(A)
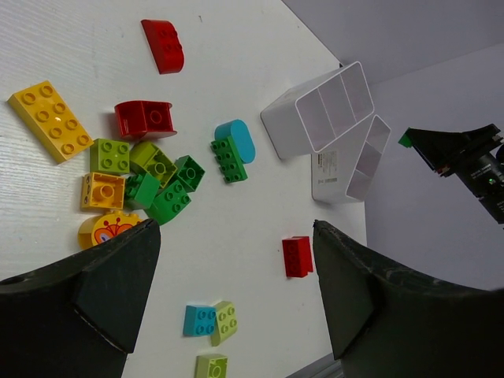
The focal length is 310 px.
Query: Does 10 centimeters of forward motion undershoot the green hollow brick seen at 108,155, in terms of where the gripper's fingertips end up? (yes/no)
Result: yes
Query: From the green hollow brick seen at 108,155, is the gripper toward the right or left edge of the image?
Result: right
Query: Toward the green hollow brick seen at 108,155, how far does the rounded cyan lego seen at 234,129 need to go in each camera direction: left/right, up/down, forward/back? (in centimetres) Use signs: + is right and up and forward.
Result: (-12, -5, -12)
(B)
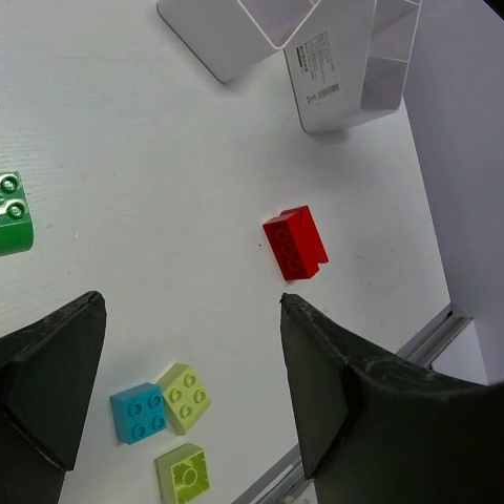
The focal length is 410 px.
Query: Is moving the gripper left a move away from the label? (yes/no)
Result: yes
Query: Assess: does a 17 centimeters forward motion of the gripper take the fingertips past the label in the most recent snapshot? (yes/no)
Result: no
